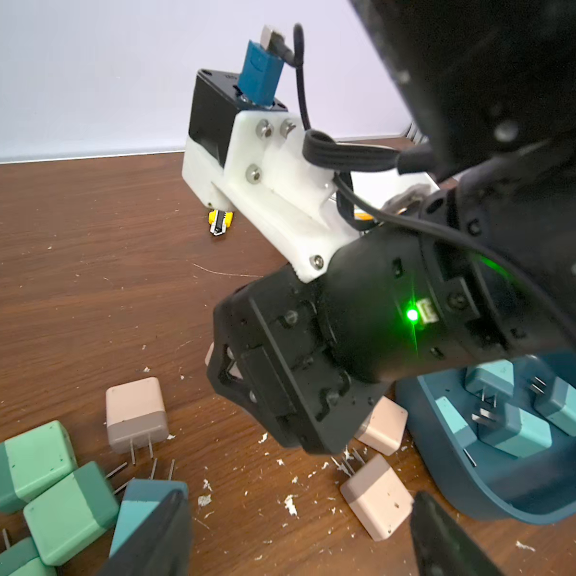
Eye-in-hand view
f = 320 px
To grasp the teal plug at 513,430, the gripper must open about 42 mm.
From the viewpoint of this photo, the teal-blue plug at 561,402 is 335 mm away.
